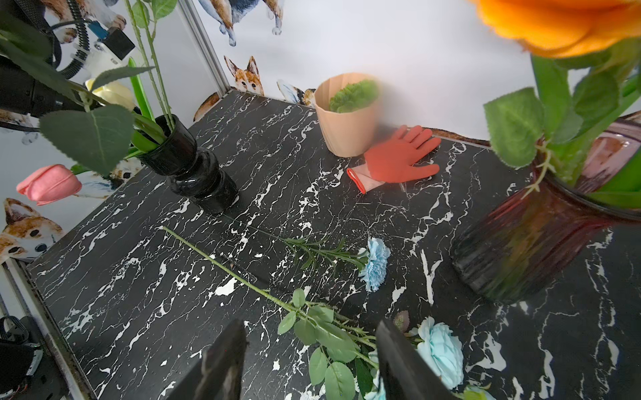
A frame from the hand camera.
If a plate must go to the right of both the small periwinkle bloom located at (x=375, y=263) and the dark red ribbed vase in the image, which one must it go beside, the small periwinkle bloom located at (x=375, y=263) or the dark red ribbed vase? the dark red ribbed vase
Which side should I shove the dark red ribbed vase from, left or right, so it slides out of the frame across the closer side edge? left
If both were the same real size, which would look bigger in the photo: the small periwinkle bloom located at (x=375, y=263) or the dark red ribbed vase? the dark red ribbed vase
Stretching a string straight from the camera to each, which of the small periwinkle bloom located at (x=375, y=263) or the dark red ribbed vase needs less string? the dark red ribbed vase
